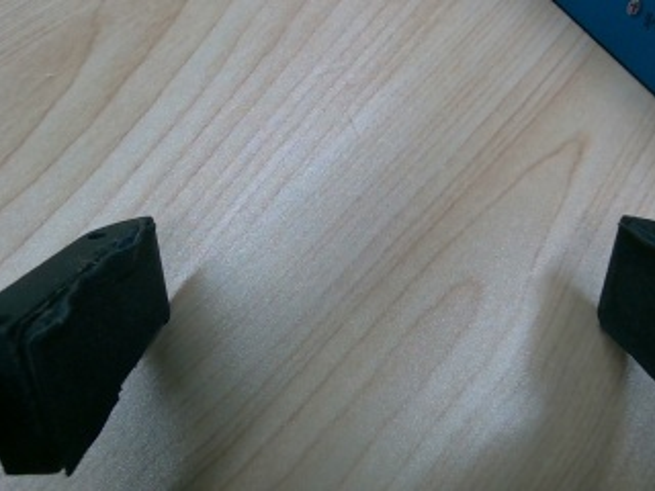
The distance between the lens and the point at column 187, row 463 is 9 centimeters.
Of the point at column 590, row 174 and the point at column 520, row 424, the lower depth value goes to the point at column 520, row 424.
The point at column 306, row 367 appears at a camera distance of 9 centimeters.
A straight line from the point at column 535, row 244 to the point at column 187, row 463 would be 9 centimeters long.
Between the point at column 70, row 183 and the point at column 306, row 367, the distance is 7 centimeters.
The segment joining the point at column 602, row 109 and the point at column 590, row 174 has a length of 2 centimeters.
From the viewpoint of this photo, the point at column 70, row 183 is 11 centimeters away.
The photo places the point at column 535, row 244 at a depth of 10 centimeters.
